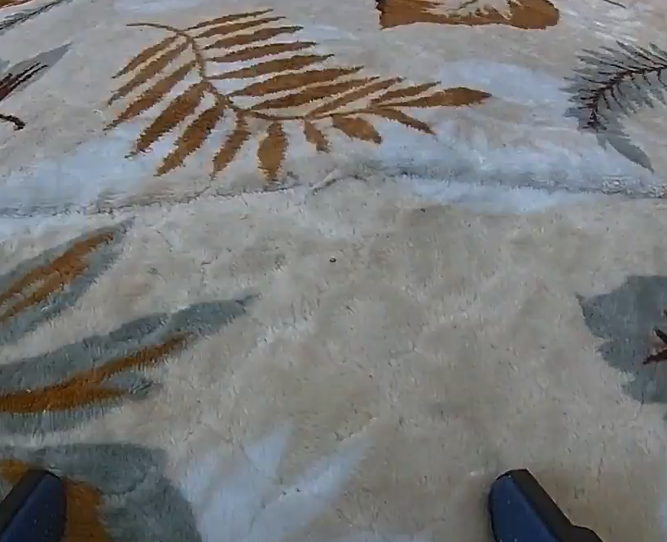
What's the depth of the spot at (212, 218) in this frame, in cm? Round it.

Approximately 15 cm.

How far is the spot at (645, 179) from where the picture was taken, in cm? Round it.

Approximately 18 cm.

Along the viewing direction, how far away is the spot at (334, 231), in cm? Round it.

Approximately 15 cm.

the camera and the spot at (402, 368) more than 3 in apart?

Yes.

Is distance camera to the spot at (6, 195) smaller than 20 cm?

Yes.

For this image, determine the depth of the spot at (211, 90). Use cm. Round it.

Approximately 20 cm.

